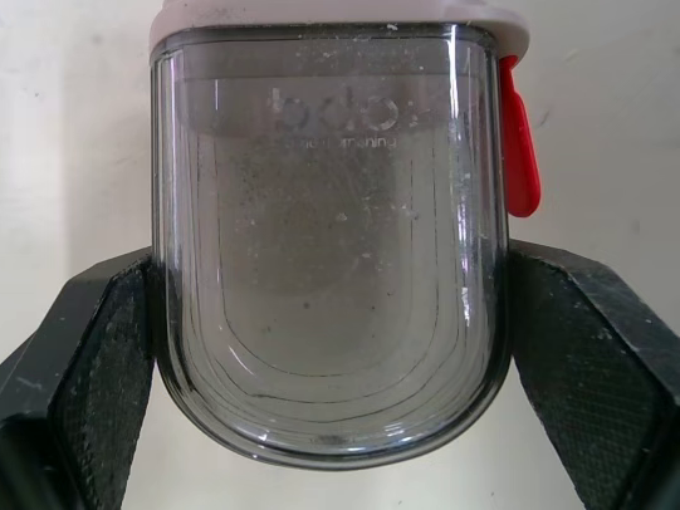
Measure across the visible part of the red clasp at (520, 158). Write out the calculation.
Physical span ≈ 3.2 cm
Endpoints: (513, 56), (525, 217)
Span in pixels = √((525 - 513)² + (217 - 56)²) = 161 px
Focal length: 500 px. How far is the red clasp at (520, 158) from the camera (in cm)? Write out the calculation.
Depth = focal length · physical span / span in pixels = 500 · 3.2 / 161 = 9.9 cm
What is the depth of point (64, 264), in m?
0.14
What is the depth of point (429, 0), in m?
0.08
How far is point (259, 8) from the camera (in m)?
0.08
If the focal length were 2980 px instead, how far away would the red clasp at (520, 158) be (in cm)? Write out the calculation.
Depth = focal length · physical span / span in pixels = 2980 · 3.2 / 161 = 59.2 cm
